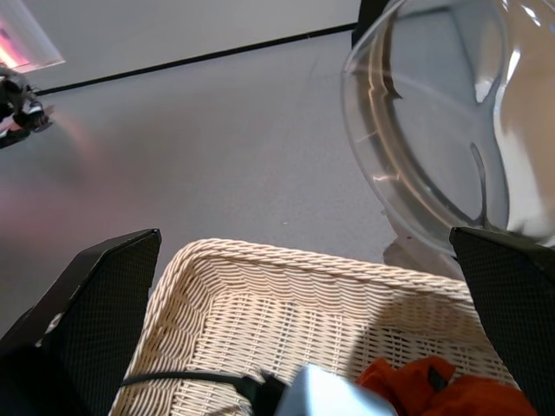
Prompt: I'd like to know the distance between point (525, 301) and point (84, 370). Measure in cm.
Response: Around 9.2 cm

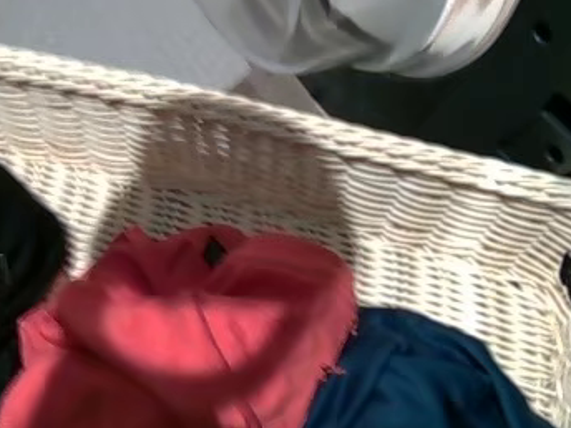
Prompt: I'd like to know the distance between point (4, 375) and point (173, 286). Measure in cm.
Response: Around 8.3 cm

